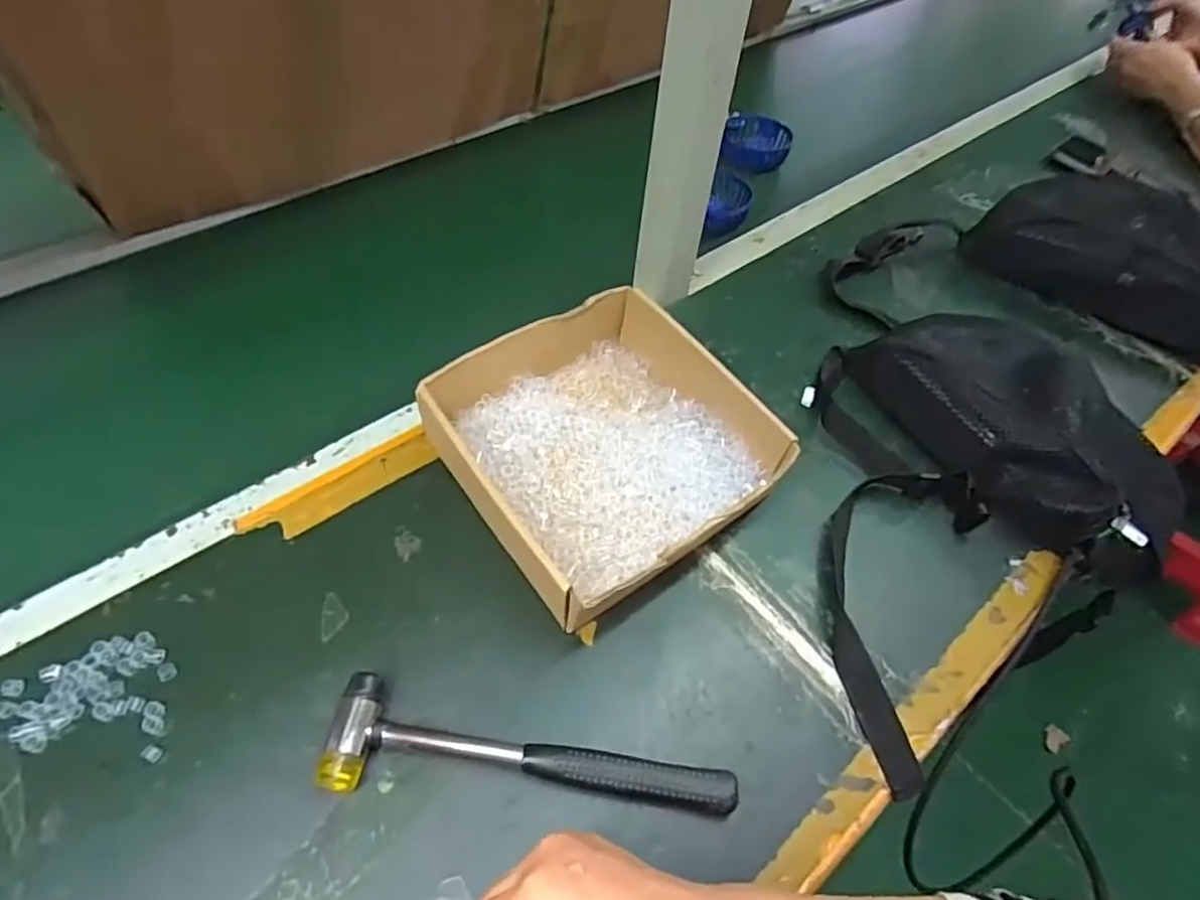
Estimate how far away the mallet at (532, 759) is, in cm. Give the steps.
Edge pixels: (320, 754), (738, 782)
Physical size ~ 24.8 cm
Apparent size = sqrt((738 - 320)**2 + (782 - 754)**2) = 419 px
Focal length ~ 660 px
Depth = focal length * physical size / apparent size = 660 * 24.8 / 419 = 39.1 cm
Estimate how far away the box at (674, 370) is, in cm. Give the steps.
Edge pixels: (487, 525), (720, 359)
Physical size ~ 21.6 cm
Apparent size = sqrt((720 - 487)**2 + (525 - 359)**2) = 286 px
Depth = focal length * physical size / apparent size = 660 * 21.6 / 286 = 49.8 cm
